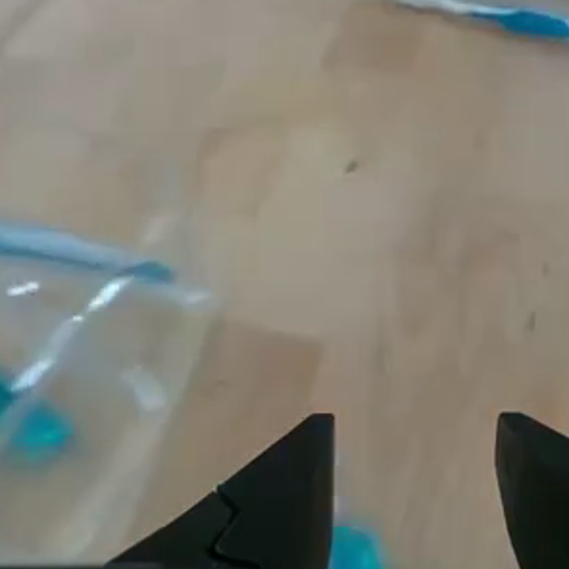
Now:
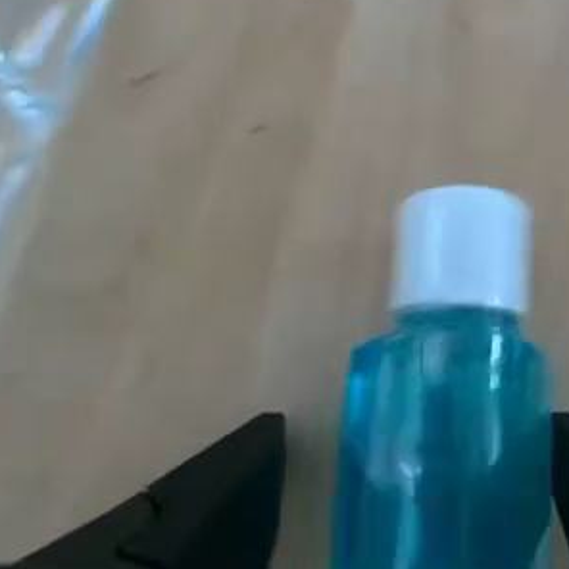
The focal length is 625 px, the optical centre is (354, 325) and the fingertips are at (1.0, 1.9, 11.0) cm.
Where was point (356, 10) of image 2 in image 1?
[325, 349]
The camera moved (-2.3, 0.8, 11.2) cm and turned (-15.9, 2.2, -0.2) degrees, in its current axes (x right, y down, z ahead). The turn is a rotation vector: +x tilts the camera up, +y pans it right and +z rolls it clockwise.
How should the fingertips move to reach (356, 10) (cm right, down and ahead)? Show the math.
Same point in image 1: (325, 349)
Lens distortion: small
With the camera's turn undone = (325, 349) rotated by (15.9, -2.2, 0.2) degrees = (300, 172)
Parallax in y = 172 - 10 = 162 px
Pixels from centre = 172 - 325 = -153 px
Depth = (focal length * move down - pixels from centre * move ahead) / parallax = (625 * 0.8 - (-153) * 11.2) / 162 = (500 - (-1713.6)) / 162 = 2213.6 / 162 = 13.7 cm
Right of the camera = (x - centre x) * depth / focal length = (356 - 354) * 13.7 / 625 = 0.0 cm
Down from the camera = (y - centre y) * depth / focal length = (10 - 325) * 13.7 / 625 = -6.9 cm
From the fingertips = (right, down, depth) - fingertips = (0.0, -6.9, 13.7) - (1.0, 1.9, 11.0) = (-1.0, -8.8, 2.7) cm
Between the fingers? no
